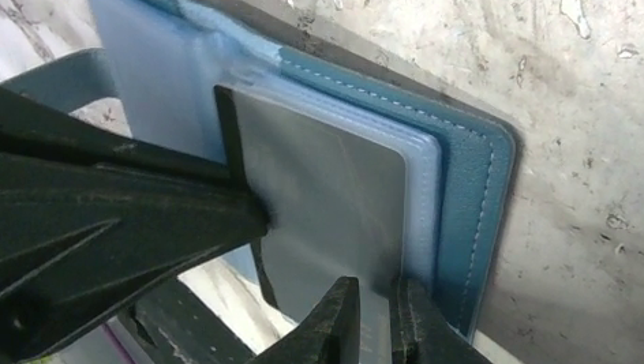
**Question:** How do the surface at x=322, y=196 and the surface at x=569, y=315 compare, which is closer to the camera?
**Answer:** surface at x=569, y=315

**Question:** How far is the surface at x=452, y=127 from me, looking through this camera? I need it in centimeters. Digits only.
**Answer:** 12

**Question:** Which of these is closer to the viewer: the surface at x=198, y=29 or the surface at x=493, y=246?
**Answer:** surface at x=493, y=246

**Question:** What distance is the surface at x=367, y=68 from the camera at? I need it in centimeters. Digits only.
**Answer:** 14

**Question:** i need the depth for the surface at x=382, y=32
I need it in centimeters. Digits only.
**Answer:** 13

